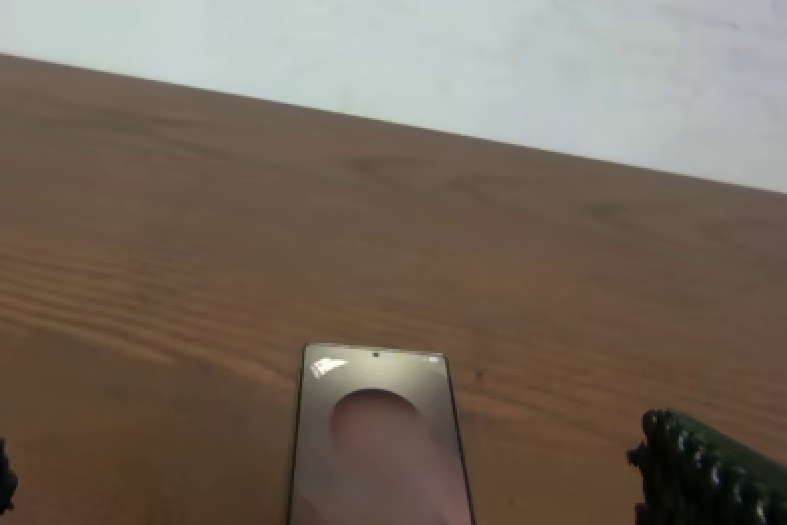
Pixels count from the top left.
How far away along the pointing direction is the phone from the gripper fingertips? Round it. Don't use digits.
five inches
Using the camera on the wrist, should the hand be nudged up or down to point right at the phone?
down
Should you shift left or right to be lined up with the phone?
right
